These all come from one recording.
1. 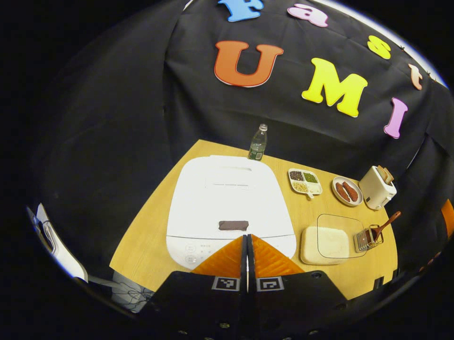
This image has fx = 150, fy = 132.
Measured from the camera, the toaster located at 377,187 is 42 cm away.
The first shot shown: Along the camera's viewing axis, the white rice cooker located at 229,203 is 25 cm out.
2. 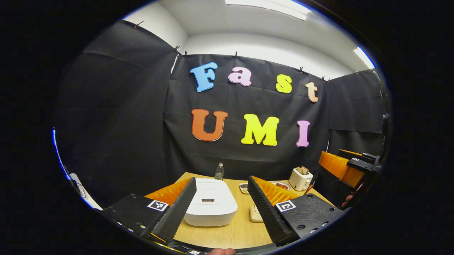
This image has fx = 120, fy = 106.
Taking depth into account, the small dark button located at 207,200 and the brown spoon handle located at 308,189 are 53 cm apart.
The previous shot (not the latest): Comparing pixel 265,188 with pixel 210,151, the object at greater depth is pixel 210,151.
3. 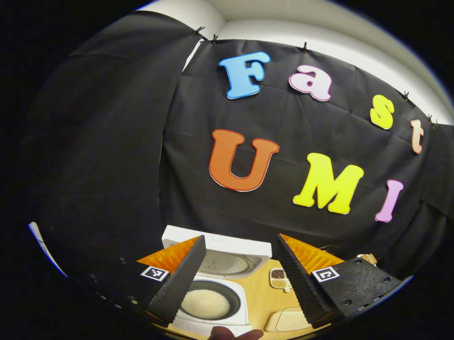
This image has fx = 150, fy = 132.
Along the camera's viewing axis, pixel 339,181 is 57 cm out.
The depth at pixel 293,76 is 55 cm.
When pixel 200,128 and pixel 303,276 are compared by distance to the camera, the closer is pixel 303,276.
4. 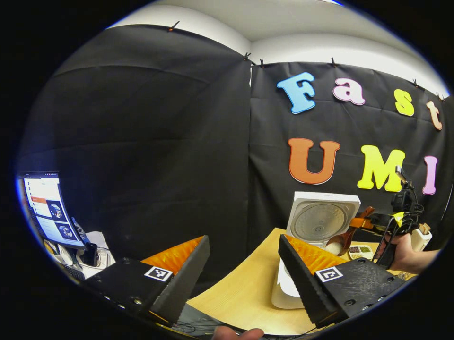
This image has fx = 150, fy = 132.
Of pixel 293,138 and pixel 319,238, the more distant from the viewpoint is pixel 293,138.
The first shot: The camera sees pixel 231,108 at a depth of 68 cm.
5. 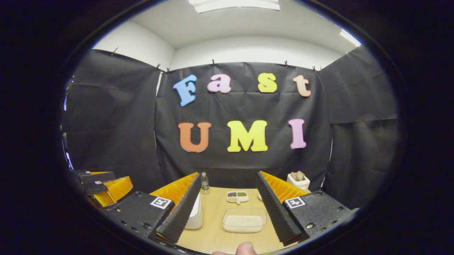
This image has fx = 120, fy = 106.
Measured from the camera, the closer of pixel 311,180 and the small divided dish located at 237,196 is the small divided dish located at 237,196.
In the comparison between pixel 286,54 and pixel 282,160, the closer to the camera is pixel 282,160.
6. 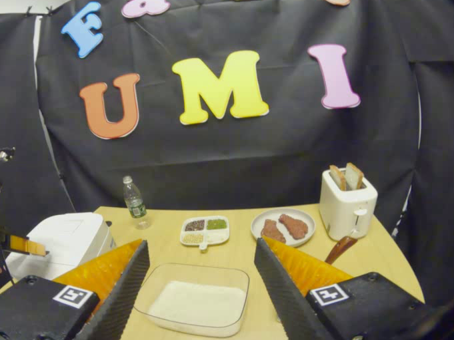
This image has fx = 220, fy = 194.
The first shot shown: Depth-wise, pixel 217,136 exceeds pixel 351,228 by 46 cm.
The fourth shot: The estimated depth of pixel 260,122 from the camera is 94 cm.
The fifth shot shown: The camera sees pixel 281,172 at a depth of 93 cm.
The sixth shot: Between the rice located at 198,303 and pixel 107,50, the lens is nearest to the rice located at 198,303.
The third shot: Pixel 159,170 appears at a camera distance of 78 cm.
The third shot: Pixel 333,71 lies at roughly 47 cm from the camera.
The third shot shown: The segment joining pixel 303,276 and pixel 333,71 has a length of 93 cm.
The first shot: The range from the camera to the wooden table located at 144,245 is 31 cm.
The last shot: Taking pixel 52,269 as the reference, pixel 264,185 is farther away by 63 cm.
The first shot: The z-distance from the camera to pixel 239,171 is 33 cm.
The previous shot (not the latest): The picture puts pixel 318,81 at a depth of 95 cm.
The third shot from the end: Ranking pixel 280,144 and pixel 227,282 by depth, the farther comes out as pixel 280,144.
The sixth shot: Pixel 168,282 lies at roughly 44 cm from the camera.
